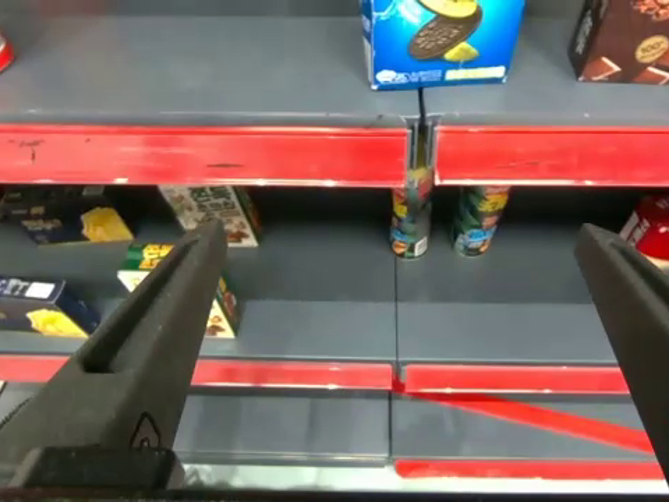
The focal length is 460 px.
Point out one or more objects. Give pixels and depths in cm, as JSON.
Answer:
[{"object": "red edge strip", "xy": [165, 154], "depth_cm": 33.0}]

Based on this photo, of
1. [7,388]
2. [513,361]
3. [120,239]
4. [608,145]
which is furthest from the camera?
[7,388]

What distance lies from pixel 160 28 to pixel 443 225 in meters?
0.482

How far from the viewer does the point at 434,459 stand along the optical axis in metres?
0.858

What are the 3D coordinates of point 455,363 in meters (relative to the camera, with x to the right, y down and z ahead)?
(0.161, 0.148, 0.595)

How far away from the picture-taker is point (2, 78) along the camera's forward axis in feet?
1.194

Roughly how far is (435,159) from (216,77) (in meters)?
0.172

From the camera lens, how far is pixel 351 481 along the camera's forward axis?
36.11 inches

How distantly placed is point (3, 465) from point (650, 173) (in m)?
0.371

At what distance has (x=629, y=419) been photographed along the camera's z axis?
84.3cm

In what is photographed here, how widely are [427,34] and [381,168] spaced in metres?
0.091

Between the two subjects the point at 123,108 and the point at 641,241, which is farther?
the point at 641,241

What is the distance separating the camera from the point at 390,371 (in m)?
0.609

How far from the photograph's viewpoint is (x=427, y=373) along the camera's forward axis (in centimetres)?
60.9

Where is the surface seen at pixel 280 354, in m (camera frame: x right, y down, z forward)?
(-0.069, 0.140, 0.628)

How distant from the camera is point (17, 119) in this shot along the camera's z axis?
335mm

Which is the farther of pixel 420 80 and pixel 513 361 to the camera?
pixel 513 361

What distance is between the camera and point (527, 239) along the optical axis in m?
0.694
